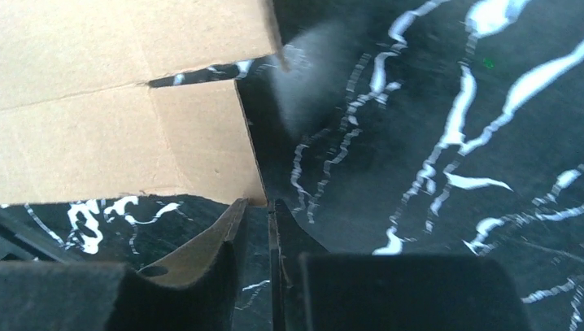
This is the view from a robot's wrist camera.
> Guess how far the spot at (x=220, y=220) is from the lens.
11.2 centimeters
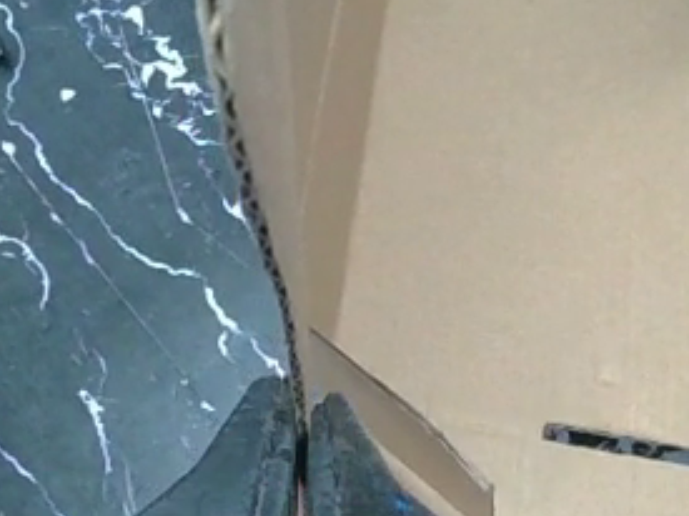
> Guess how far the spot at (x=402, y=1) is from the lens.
34.9 centimeters
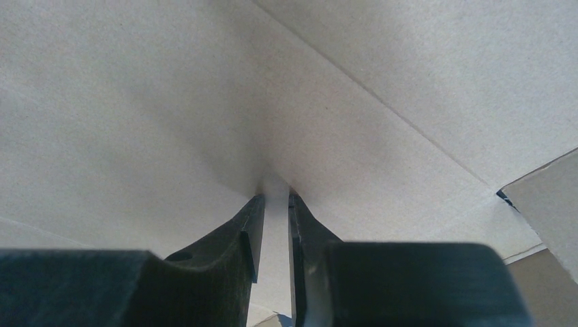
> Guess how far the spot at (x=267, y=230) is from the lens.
16.5 centimeters
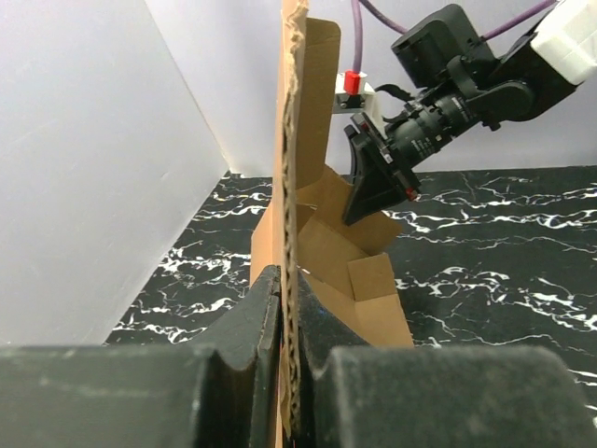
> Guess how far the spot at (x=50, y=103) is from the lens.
56.9 centimeters
